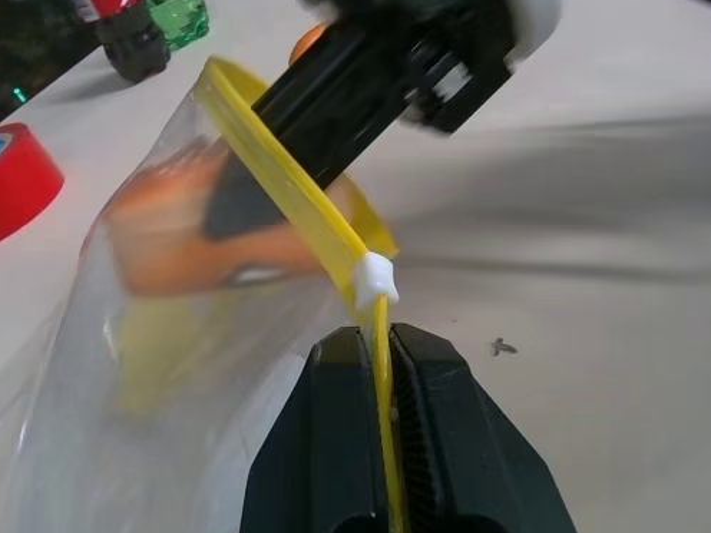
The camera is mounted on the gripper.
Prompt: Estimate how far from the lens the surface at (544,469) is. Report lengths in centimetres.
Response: The surface at (544,469) sits about 6.6 cm away.

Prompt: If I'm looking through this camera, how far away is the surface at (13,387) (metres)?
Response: It's 0.240 m away.

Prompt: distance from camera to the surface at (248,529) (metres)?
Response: I'd say 0.060 m.

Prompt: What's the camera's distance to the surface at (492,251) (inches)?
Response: 8.4 in, roughly.

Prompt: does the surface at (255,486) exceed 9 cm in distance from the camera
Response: no

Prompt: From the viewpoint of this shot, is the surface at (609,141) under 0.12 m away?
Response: no

